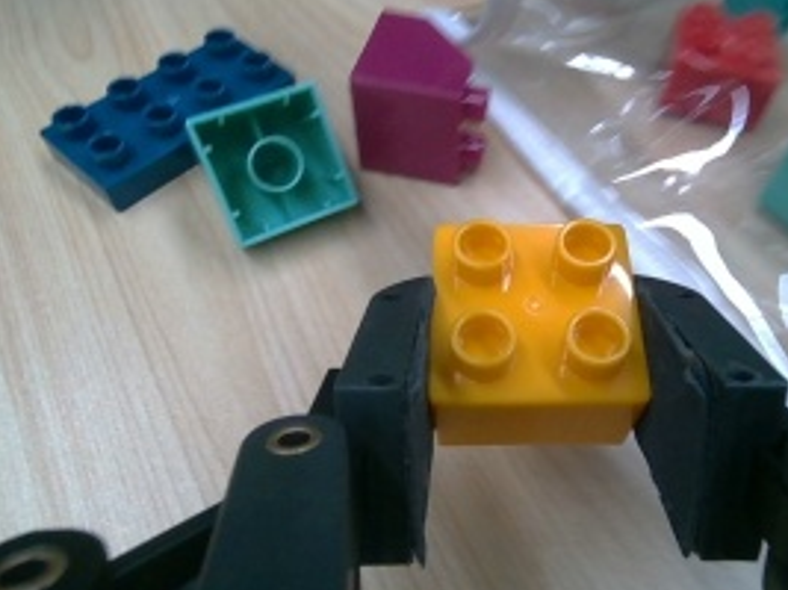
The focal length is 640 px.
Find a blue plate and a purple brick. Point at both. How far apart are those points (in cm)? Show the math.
Blue plate: pixel (157, 113), depth ≈ 17.3 cm
Purple brick: pixel (411, 95), depth ≈ 16.1 cm
Offset across the image ≈ 7.0 cm
Depth offset = 17.3 - 16.1 = 1.2 cm
Distance = sqrt(offset across the image^2 + depth offset^2) = sqrt(7.0^2 + 1.2^2) = 7.1 cm
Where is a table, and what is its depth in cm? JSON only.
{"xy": [33, 373], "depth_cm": 14.1}
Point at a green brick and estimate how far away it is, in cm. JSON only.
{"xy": [272, 163], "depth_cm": 15.9}
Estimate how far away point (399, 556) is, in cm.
7.5
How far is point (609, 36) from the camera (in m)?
0.222
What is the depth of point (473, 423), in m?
0.090
